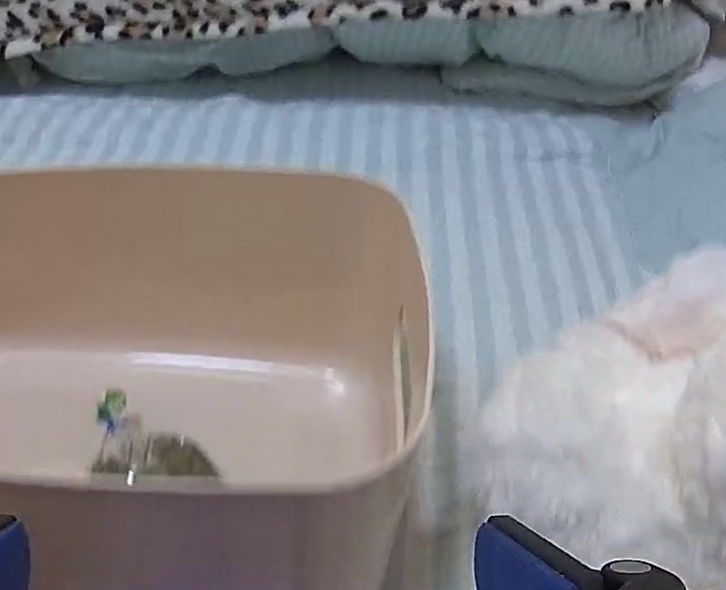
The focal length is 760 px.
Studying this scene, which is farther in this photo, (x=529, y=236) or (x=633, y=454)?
(x=529, y=236)

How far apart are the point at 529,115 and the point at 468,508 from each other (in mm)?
479

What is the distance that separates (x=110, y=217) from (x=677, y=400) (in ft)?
0.943

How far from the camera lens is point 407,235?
338 mm

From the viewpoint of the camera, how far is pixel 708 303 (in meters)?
0.320

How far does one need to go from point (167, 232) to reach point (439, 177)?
275mm

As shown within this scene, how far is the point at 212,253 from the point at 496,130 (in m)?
0.357

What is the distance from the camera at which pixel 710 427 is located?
243 mm

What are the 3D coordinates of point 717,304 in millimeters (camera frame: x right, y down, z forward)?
(159, 2, 315)

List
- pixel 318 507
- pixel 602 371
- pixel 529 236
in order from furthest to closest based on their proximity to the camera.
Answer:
1. pixel 529 236
2. pixel 602 371
3. pixel 318 507

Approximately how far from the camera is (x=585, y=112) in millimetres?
742

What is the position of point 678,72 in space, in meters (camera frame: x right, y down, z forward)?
(0.335, -0.234, 0.730)

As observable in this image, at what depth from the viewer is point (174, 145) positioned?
0.627 m

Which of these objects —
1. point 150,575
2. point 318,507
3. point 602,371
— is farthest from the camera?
point 602,371

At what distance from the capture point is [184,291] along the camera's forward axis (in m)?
0.405

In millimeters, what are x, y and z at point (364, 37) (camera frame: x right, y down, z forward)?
(5, -256, 729)

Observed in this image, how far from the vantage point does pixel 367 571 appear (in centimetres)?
25.4

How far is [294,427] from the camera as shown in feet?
1.274

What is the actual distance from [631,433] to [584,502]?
3.3 cm

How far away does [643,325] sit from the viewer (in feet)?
1.108

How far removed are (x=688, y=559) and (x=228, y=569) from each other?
0.164 metres

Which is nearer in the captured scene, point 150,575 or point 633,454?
point 150,575

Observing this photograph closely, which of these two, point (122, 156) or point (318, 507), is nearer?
point (318, 507)
